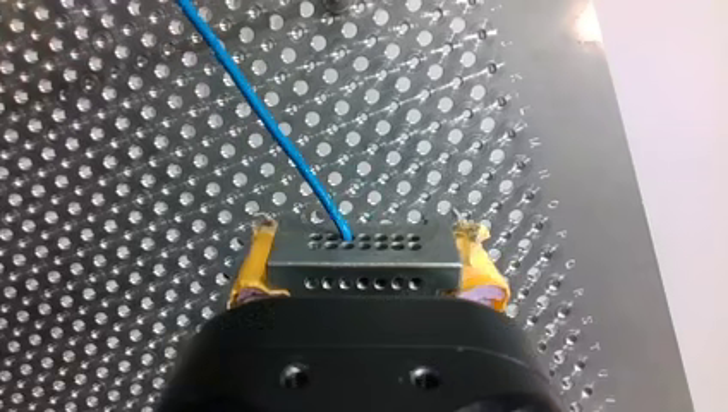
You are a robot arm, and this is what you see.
- What's the depth to the point at 461,83? Reply in plain English.
- Depth: 33 cm.
- Estimate depth: the point at 71,170. Reply in plain English.
- It's about 35 cm away.
- how far away is the point at 407,199 from the camera in this shot
Reply in plain English.
- 35 cm or so.
